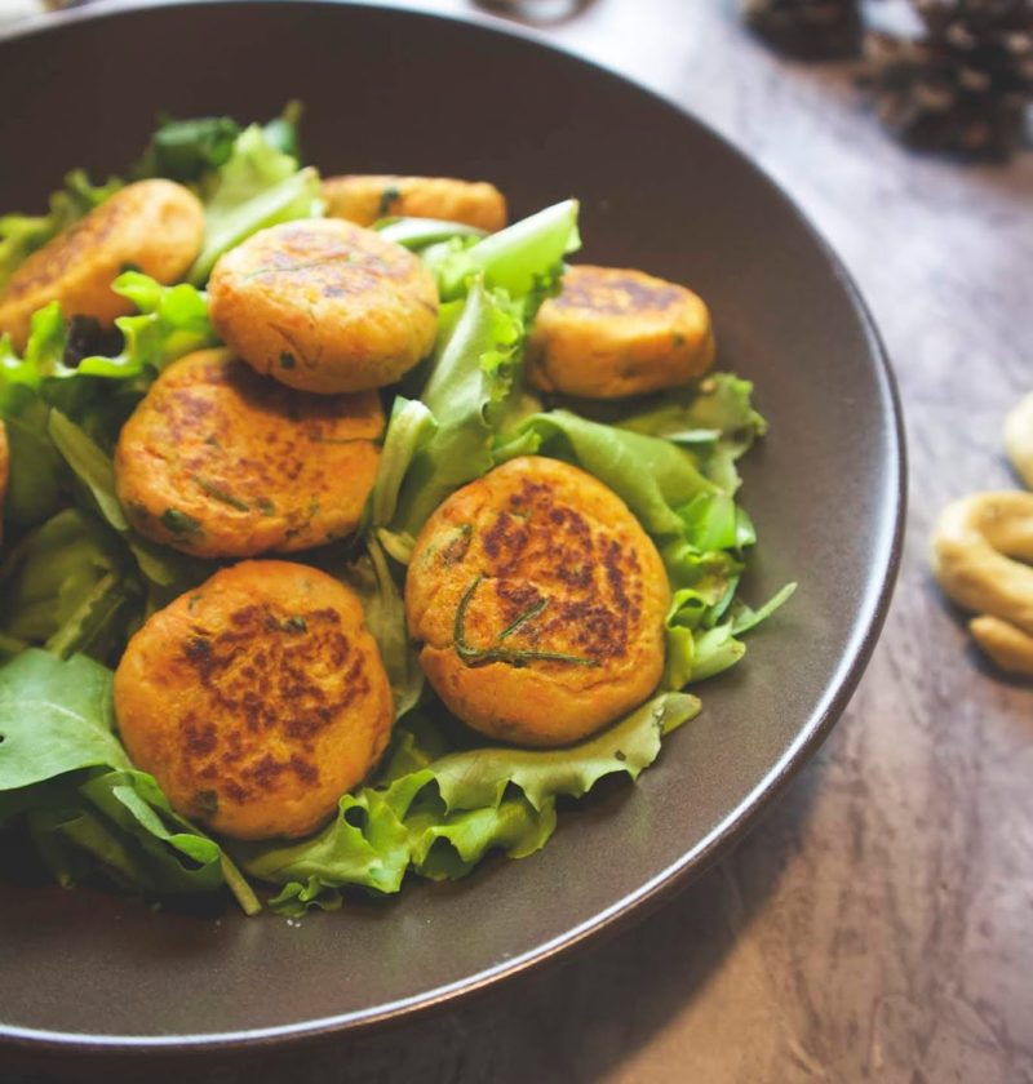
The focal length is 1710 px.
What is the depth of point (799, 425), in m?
0.405
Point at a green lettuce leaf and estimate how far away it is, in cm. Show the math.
Location: (453, 805)
Endpoints: (256, 875), (697, 709)
Span in the image = √((697 - 256)² + (875 - 709)²) = 471 px
Real span ≈ 9.5 cm
Distance = focal length · real span / span in the image = 1710 · 9.5 / 471 = 34.5 cm
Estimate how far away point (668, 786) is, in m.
0.342
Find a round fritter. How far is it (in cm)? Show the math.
Location: (537, 604)
Endpoints: (506, 465), (568, 741)
Span in the image = √((568 - 506)² + (741 - 465)²) = 283 px
Real span ≈ 5.9 cm
Distance = focal length · real span / span in the image = 1710 · 5.9 / 283 = 35.7 cm
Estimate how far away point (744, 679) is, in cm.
36.1
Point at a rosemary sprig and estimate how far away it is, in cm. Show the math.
Location: (504, 652)
Endpoints: (453, 622), (597, 665)
Span in the image = √((597 - 453)² + (665 - 622)²) = 150 px
Real span ≈ 3.1 cm
Distance = focal length · real span / span in the image = 1710 · 3.1 / 150 = 35.3 cm
